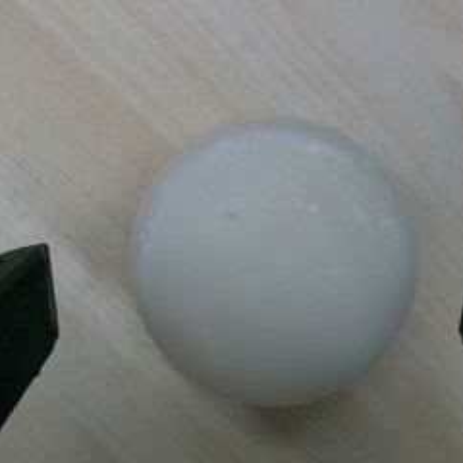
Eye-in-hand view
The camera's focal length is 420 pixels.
- open gripper how much for the round white soap bar? A rough figure will do.
- 62 mm
